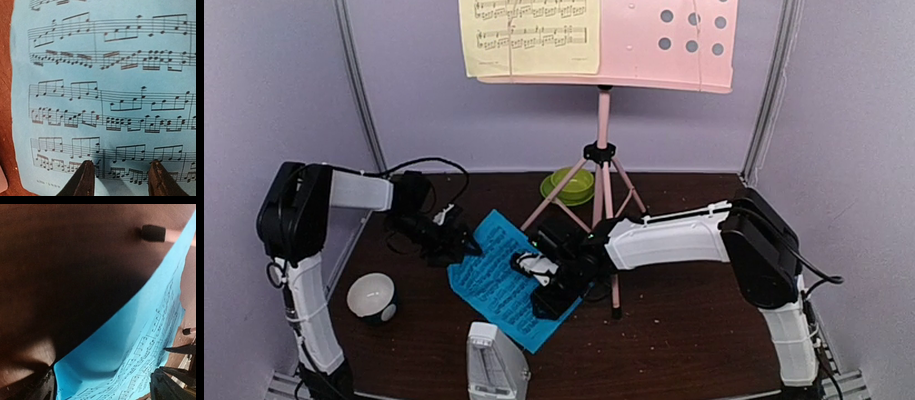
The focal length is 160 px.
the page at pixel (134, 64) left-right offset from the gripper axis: Right by 0.3 inches
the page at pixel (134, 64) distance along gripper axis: 1.0 inches
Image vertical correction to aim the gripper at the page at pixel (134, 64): Up
